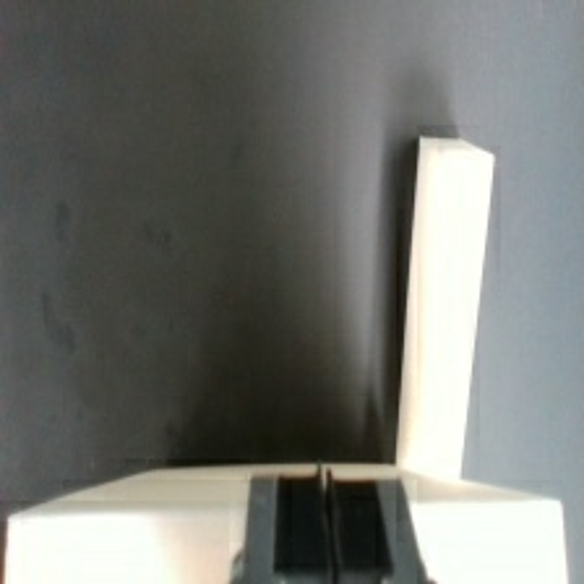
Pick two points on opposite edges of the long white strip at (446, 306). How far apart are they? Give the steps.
Physical span ≈ 3.1 cm
Opposite edges: (408, 303), (475, 310)
Span in the image = √((475 − 408)² + (310 − 303)²) = 67 px
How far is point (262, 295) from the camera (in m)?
0.203
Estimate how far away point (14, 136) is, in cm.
18.2
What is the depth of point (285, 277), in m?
0.202
